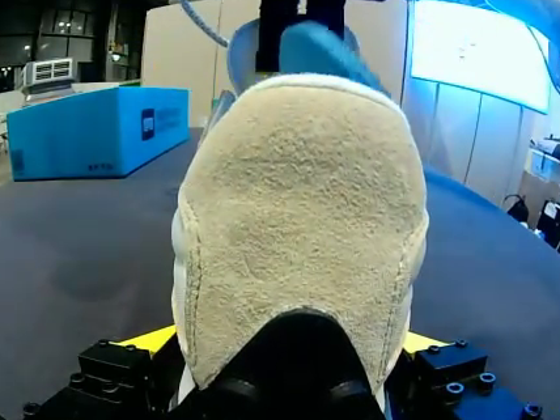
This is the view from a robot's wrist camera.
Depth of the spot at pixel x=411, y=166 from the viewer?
6.4 cm
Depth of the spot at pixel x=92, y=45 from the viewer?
430.1 cm
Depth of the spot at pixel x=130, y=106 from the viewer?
36.7 cm
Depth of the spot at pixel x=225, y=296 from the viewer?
6.5 cm
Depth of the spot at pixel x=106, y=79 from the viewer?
470.3 cm
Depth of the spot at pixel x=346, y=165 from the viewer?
6.2 cm
